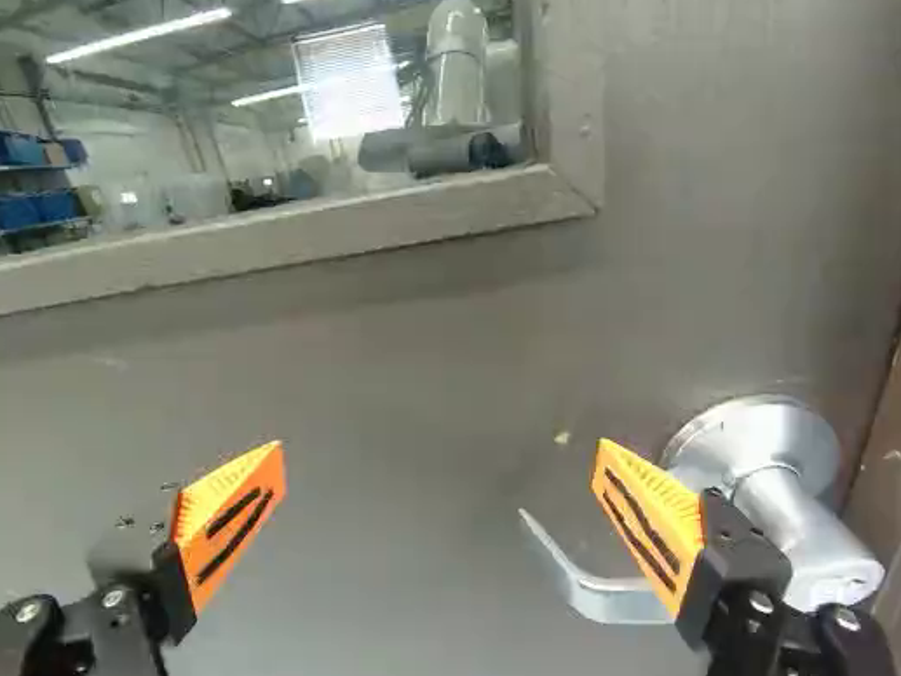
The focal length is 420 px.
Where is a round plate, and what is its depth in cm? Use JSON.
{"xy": [741, 436], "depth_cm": 19.7}
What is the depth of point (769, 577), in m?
0.11
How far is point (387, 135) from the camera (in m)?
0.17
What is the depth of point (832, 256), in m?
0.17
